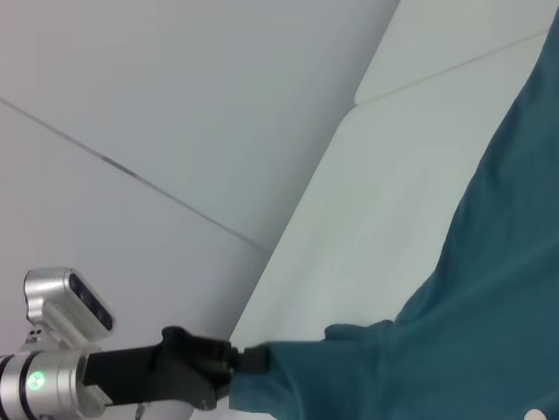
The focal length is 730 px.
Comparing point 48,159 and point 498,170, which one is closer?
point 498,170

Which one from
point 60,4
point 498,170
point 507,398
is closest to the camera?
point 507,398

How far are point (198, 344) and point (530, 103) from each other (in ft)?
1.03

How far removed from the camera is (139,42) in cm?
93.0

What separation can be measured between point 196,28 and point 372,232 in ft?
1.35

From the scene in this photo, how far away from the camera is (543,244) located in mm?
431

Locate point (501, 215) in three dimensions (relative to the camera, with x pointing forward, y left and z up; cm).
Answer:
(48.8, -15.0, -0.4)

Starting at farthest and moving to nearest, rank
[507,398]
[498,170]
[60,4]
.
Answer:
[60,4]
[498,170]
[507,398]

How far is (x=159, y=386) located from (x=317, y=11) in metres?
0.61

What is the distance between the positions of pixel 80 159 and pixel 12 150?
75 mm

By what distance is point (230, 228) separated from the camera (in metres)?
0.97

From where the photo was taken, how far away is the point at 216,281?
3.140ft

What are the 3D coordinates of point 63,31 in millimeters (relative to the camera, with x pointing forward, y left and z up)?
(900, 260, 215)

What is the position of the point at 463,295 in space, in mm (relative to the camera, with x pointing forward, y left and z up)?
(471, -120, -55)

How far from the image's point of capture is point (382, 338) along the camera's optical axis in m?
0.53

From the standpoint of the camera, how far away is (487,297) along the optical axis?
45.3 centimetres

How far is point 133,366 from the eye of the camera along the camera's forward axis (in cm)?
58.0

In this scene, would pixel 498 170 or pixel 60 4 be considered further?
pixel 60 4

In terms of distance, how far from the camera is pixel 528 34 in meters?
0.63

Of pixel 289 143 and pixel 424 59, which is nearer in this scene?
pixel 424 59

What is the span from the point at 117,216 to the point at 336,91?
1.133 ft

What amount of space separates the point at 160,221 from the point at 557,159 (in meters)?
0.57

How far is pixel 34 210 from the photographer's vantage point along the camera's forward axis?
2.896 feet
